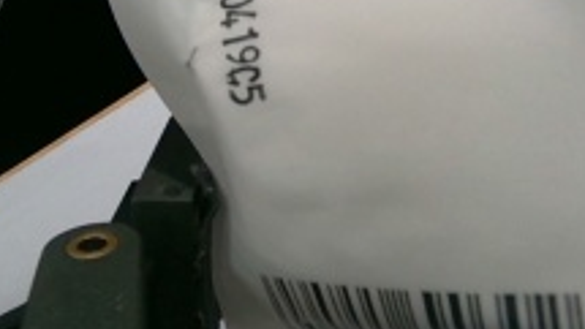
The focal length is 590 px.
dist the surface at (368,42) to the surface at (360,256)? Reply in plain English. In the real scene, the surface at (368,42) and the surface at (360,256) are separated by 0.9 in, point to point.
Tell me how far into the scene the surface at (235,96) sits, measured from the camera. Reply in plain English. The camera sees the surface at (235,96) at a depth of 2.6 in.
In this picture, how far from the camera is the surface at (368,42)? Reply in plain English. In camera coordinates, the surface at (368,42) has a depth of 2.4 in.
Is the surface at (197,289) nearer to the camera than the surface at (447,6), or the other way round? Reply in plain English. Between the surface at (447,6) and the surface at (197,289), the one more in the foreground is the surface at (447,6).
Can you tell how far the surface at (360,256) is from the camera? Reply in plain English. The camera is separated from the surface at (360,256) by 2.6 in.
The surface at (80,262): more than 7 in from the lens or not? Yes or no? No
